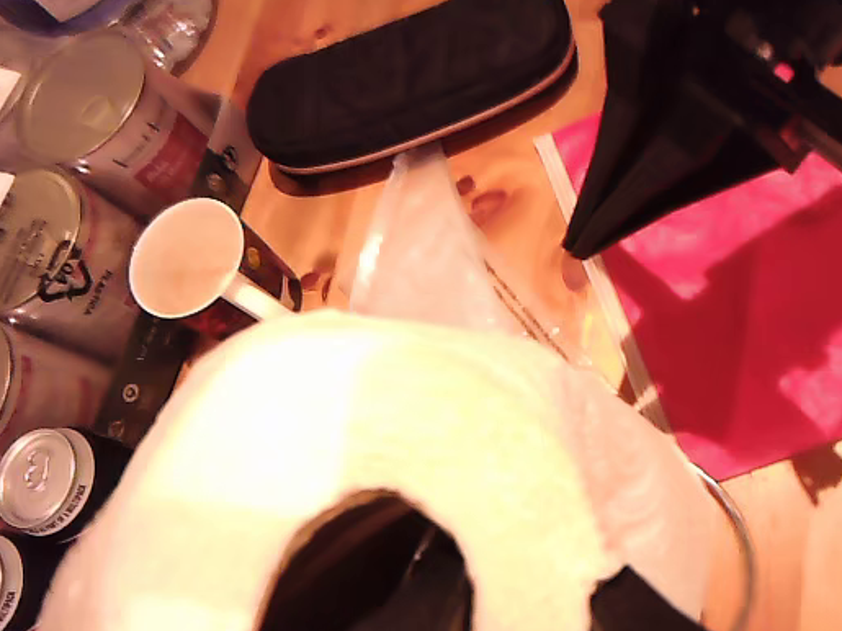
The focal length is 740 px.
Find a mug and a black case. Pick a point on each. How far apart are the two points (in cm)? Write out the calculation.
Mug: pixel (201, 272), depth ≈ 46.4 cm
Black case: pixel (434, 72), depth ≈ 49.9 cm
Offset across the image ≈ 19.9 cm
Depth offset = 49.9 - 46.4 = 3.5 cm
Straight-line distance = √(offset across the image² + depth offset²) = √(19.9² + 3.5²) = 20.2 cm
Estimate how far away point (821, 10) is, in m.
0.232
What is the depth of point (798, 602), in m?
0.384
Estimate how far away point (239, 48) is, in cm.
62.0
